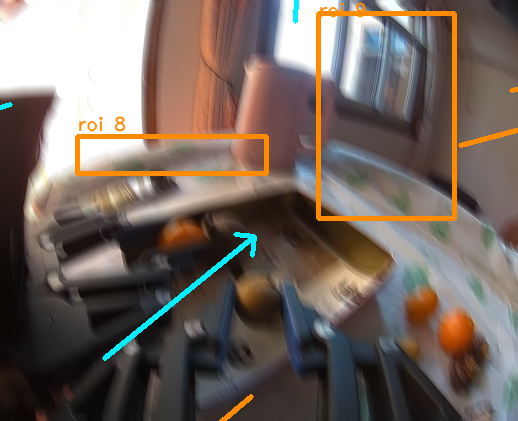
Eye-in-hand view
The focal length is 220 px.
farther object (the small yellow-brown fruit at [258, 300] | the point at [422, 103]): the point at [422, 103]
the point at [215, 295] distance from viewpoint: 0.17 m
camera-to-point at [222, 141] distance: 0.48 m
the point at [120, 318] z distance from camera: 0.07 m
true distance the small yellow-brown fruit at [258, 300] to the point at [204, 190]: 0.25 m
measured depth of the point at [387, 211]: 0.33 m
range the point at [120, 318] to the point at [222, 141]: 0.46 m
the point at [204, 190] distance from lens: 0.32 m
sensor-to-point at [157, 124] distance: 0.92 m
